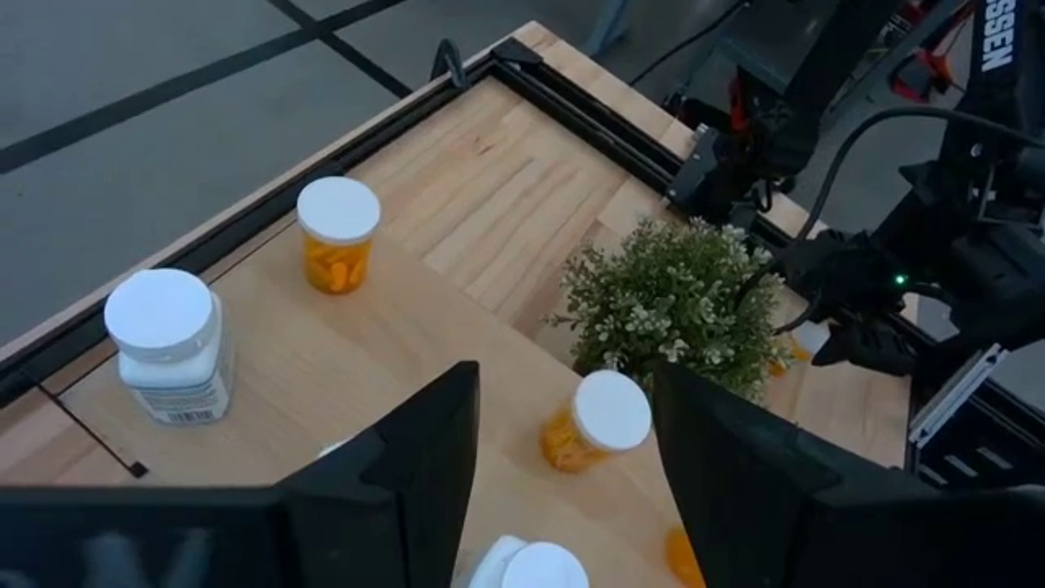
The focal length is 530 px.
in camera coordinates (x right, y down, z forward), what is the position of the orange medicine bottle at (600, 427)? use cm.
Answer:
(4.0, 6.9, 28.3)
